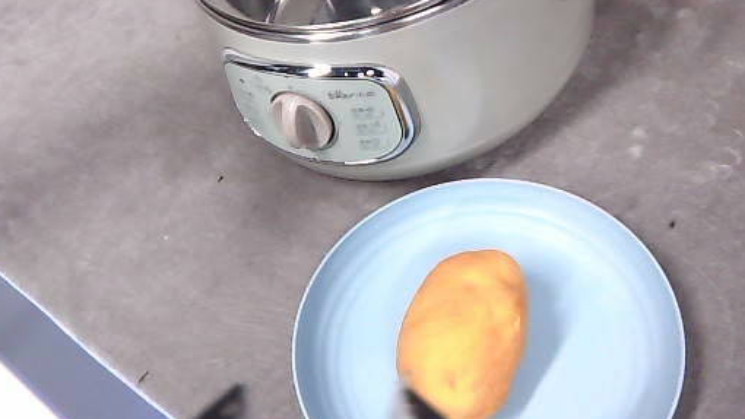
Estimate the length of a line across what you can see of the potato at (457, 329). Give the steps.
True span ≈ 6.1 cm
Edges: (406, 312), (523, 353)
Span in pixels = √((523 − 406)² + (353 − 312)²) = 124 px
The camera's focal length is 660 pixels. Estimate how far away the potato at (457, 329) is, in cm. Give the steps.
Distance from the camera = focal length × true span ÷ span in pixels = 660 × 6.1 ÷ 124 = 32.5 cm
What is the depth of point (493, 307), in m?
0.317
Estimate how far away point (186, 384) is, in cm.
41.4
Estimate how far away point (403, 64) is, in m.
0.338
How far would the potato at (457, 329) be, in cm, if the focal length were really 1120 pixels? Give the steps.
Distance from the camera = focal length × true span ÷ span in pixels = 1120 × 6.1 ÷ 124 = 55.1 cm
